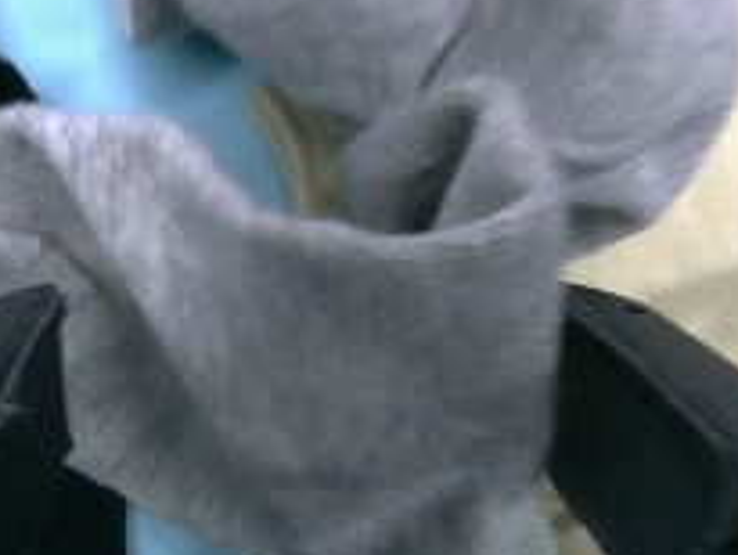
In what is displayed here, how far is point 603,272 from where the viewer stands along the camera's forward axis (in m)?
0.14

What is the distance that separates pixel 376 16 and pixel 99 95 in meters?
0.06

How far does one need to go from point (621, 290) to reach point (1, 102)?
10.8 cm

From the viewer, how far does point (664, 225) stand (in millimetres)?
144

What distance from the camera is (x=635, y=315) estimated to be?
94mm

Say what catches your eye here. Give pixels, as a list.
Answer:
- grey sock [329,358]

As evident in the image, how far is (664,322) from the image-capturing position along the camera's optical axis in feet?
0.30

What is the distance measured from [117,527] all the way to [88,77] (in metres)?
0.08

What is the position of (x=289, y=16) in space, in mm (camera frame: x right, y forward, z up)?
(-10, 99, 33)

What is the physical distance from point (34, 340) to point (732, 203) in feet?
0.38

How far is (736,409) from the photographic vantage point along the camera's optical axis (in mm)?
75

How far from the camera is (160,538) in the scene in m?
0.13

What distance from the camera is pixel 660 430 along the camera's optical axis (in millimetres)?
80

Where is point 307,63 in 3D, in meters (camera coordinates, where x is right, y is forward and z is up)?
(-0.008, 0.102, 0.028)

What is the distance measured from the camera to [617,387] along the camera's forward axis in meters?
0.09
